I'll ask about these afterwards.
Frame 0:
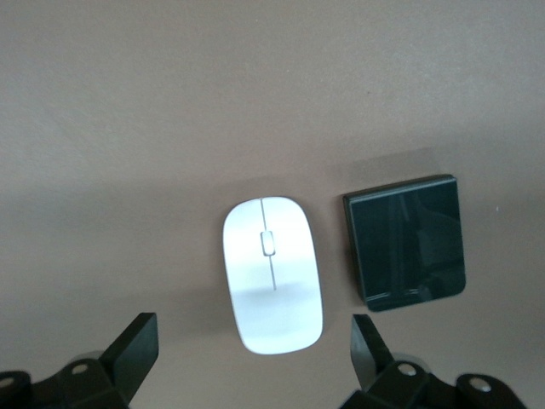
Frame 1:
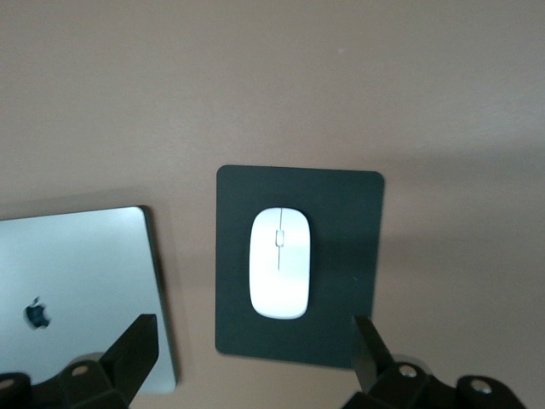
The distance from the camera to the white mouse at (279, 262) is 317 mm.
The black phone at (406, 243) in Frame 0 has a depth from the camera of 218 mm.
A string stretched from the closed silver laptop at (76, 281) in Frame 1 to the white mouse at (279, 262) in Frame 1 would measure 226 mm.
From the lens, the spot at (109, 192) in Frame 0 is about 215 mm away.
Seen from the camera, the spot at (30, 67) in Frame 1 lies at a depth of 335 mm.
